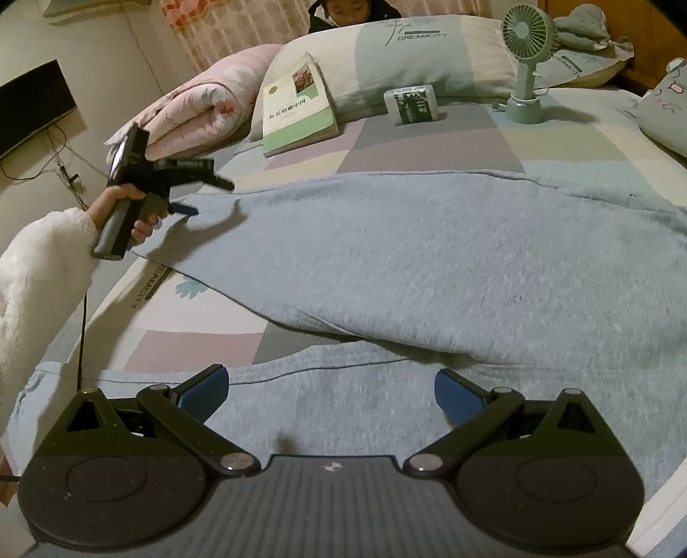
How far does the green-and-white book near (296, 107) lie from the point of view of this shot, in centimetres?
60 cm
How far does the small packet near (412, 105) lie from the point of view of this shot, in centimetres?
46 cm
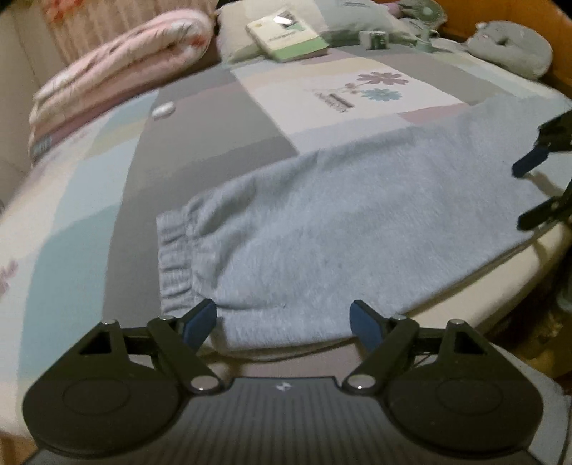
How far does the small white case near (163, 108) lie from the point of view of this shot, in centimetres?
49 cm
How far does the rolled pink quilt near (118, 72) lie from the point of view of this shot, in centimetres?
68 cm
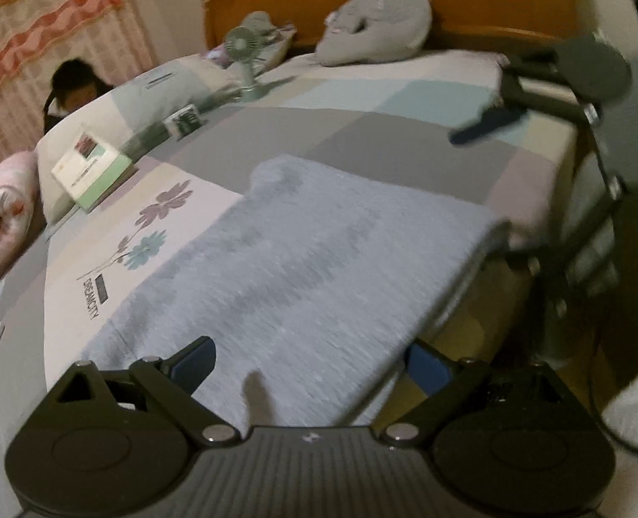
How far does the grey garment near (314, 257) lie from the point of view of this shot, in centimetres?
23 cm
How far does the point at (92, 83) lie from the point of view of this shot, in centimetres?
84 cm
